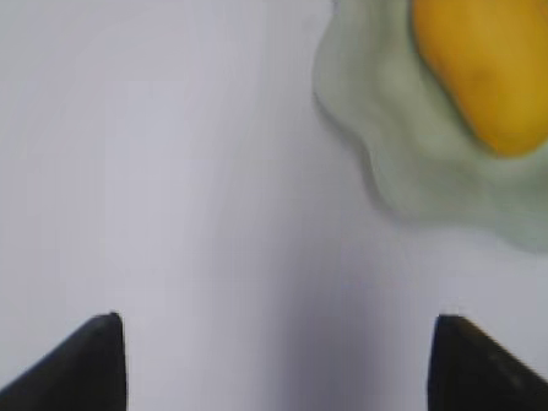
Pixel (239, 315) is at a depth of 13 in.
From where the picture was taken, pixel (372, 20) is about 12 in away.
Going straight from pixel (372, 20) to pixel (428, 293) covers 6 in.
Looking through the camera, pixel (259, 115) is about 13 in away.
